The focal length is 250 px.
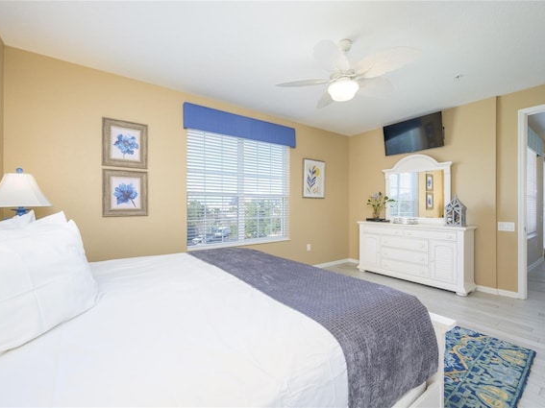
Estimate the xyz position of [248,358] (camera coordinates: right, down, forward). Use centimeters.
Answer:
(-7, 48, 76)

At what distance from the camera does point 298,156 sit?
425 centimetres

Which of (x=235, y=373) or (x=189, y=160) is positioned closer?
(x=235, y=373)

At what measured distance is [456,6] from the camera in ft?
5.86

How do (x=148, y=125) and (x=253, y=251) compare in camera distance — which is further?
(x=148, y=125)

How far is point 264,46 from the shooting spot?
2204 millimetres

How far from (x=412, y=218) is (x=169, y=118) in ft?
12.9

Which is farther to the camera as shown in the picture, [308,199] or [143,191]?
[308,199]

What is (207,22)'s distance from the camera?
1.92m

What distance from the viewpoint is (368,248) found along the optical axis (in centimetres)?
425

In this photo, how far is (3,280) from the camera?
727 mm

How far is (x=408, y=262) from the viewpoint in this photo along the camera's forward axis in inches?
146

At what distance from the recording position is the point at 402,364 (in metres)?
1.07

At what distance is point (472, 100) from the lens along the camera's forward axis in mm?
3395

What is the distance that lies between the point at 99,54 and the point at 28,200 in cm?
151

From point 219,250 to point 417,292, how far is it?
2728mm

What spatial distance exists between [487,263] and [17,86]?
5.67m

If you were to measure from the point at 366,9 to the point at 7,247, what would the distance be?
2410 millimetres

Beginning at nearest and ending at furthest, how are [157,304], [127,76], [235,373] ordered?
[235,373]
[157,304]
[127,76]

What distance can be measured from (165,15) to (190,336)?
220 centimetres

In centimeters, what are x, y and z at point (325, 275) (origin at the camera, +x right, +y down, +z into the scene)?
(35, 47, 165)

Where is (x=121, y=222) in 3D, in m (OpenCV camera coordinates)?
(-1.68, 0.20, 2.72)

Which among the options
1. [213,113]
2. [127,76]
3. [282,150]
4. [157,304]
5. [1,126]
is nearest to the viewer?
[157,304]
